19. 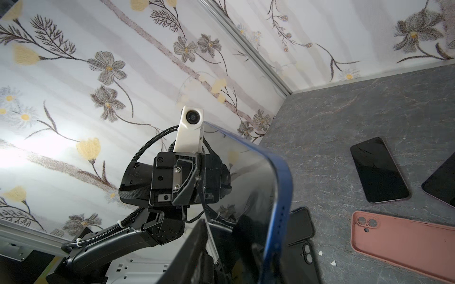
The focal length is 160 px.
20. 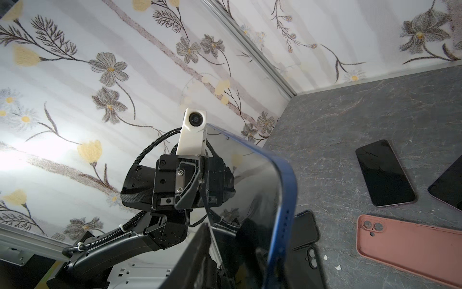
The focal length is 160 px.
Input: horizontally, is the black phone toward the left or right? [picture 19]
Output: Right
